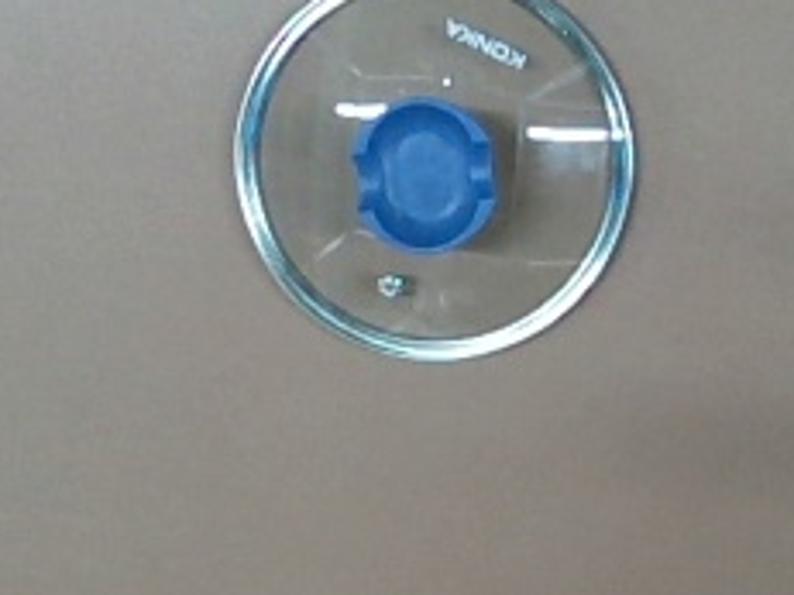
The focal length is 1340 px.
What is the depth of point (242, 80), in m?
0.581
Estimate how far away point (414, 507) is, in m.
0.620
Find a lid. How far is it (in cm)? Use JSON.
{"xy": [441, 163], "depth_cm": 52.6}
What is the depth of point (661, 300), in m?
0.593
